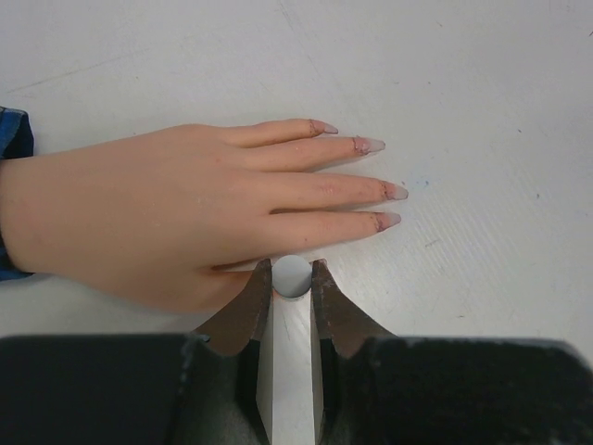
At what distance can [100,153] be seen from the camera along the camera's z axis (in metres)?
0.153

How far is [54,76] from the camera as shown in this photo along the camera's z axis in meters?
0.194

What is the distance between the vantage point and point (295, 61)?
224 millimetres

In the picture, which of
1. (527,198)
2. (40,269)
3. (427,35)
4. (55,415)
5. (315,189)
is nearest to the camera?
(55,415)

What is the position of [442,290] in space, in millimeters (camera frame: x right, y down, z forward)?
(80, 35, 202)

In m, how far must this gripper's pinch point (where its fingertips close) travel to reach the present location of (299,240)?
0.024

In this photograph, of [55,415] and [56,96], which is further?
[56,96]

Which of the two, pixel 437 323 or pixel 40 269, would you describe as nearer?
pixel 40 269

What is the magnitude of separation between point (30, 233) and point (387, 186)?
0.166 m

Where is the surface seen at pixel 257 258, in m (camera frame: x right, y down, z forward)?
(-0.021, 0.015, 0.179)

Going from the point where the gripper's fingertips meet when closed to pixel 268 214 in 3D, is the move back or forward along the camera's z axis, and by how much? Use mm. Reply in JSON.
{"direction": "forward", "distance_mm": 19}

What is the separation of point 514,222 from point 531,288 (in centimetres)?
4.0

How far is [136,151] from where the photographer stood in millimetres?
156

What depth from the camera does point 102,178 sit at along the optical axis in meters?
0.147

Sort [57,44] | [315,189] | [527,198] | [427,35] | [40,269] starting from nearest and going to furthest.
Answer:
[40,269] → [315,189] → [57,44] → [527,198] → [427,35]

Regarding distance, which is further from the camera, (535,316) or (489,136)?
(489,136)

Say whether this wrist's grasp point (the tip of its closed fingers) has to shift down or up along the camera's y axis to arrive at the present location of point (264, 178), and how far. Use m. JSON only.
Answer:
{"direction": "up", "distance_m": 0.040}

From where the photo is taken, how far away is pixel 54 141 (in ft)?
0.607

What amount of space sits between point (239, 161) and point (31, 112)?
0.117 m

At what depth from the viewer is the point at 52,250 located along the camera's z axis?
0.139m

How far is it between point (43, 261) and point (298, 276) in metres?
0.101

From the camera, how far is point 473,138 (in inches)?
9.16

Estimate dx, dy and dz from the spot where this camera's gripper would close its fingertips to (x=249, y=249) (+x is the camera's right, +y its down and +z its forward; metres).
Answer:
(-0.020, -0.007, 0.013)

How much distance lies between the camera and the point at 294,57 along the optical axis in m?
0.224

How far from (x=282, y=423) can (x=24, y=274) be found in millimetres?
129

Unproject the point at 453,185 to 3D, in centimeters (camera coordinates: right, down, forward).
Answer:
(9.4, -2.6, 22.1)

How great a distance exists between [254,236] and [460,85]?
181mm
